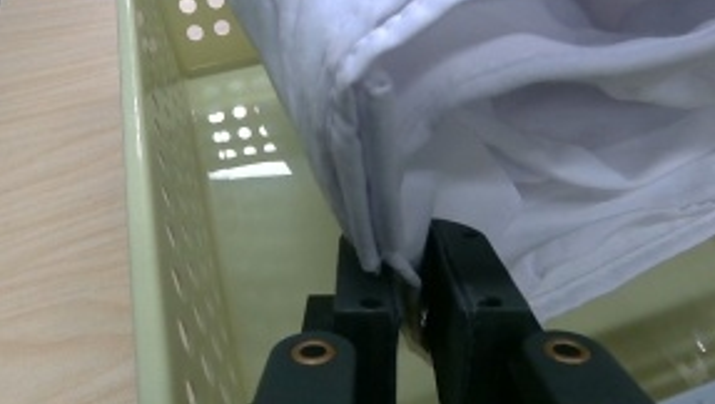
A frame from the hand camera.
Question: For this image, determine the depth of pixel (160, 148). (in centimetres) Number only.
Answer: 16.1

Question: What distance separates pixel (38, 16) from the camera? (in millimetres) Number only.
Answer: 379

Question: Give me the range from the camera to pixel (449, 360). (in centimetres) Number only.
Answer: 8.2

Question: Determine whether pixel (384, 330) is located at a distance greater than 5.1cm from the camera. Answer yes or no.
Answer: yes

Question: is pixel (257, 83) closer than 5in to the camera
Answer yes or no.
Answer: no

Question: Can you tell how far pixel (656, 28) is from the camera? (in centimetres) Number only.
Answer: 11.2

